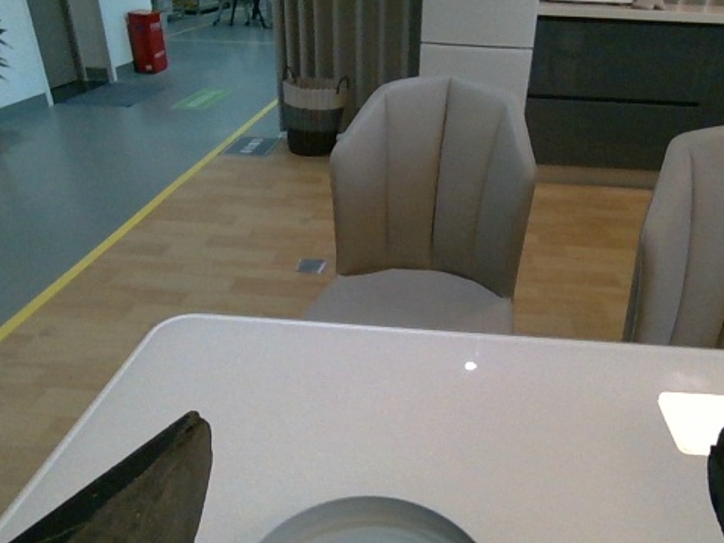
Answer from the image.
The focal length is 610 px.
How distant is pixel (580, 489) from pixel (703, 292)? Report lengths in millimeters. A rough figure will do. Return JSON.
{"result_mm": 718}

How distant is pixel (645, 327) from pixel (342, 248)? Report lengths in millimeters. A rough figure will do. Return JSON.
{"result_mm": 620}

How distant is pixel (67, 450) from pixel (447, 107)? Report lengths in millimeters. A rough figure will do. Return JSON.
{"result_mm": 889}

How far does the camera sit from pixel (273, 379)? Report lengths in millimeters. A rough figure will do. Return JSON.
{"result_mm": 708}

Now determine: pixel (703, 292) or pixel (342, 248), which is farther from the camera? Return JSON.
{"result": "pixel (342, 248)"}

